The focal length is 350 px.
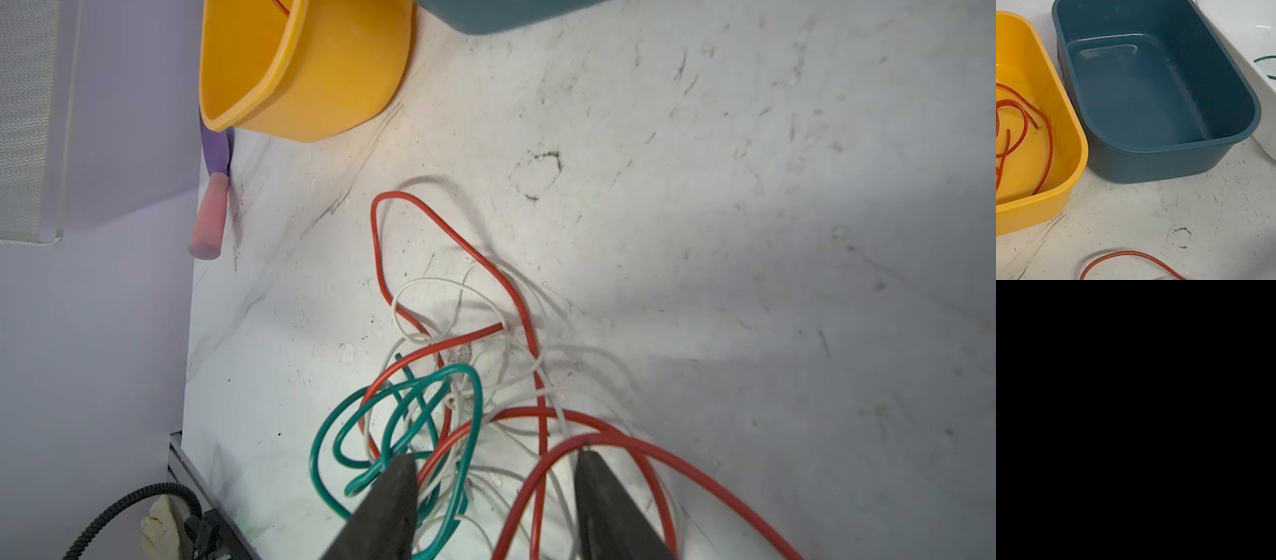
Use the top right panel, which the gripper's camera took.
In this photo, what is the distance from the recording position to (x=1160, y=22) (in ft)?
1.640

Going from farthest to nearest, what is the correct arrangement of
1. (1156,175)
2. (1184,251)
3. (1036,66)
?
(1036,66) > (1156,175) > (1184,251)

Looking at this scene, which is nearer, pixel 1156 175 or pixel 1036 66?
pixel 1156 175

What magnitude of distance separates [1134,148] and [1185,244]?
0.099 metres

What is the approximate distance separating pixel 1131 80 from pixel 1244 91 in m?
0.131

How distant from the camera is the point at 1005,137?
0.364 m

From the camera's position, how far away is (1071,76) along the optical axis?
13.71 inches

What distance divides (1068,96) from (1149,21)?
0.612ft

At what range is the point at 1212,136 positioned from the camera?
0.417 meters

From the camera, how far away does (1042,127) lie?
38.3cm

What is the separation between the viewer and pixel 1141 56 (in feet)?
1.618

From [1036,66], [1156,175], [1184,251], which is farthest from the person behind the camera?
[1036,66]

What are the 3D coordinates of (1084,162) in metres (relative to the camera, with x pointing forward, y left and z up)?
(0.289, 0.043, -0.017)

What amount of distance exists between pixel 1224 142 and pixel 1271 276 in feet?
0.382

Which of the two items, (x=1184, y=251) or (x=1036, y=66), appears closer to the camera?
(x=1184, y=251)

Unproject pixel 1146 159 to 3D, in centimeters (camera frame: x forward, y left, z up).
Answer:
(32.1, -0.7, -1.6)

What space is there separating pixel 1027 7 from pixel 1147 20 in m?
0.174

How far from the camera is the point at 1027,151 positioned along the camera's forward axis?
0.359 metres

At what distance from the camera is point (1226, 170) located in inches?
16.00

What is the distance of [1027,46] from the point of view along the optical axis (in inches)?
15.50

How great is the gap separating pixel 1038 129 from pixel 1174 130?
14.9 centimetres

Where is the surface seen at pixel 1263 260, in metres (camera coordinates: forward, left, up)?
(0.349, -0.108, -0.102)
